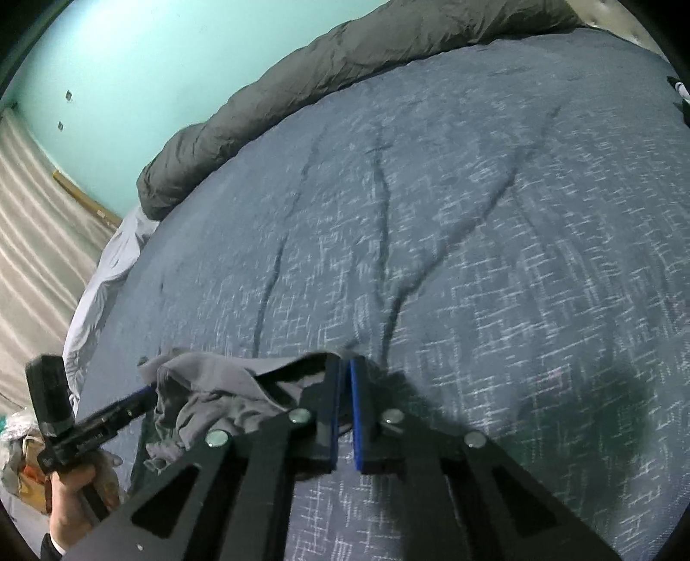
Prompt: Is the camera more than 90mm away from pixel <526, 146>? Yes or no?
Response: Yes

Prompt: So which is further, pixel <259, 148> or pixel <318, 292>?
Response: Pixel <259, 148> is farther.

Prompt: How far do you reckon pixel <458, 320> is from pixel <421, 200>? A rough figure will do.
Response: Around 106mm, point to point.

Prompt: Measured from the camera, is pixel <405, 120> farther than pixel <181, 97>? Yes or no?
Response: No

Prompt: I need to know which of pixel <421, 200> and pixel <458, 320> is farther from the camera.
Response: Pixel <421, 200> is further away.

Prompt: What's the 3D distance pixel <259, 148> to pixel <405, 120>? A rough figure will do.
Response: Close to 462mm.

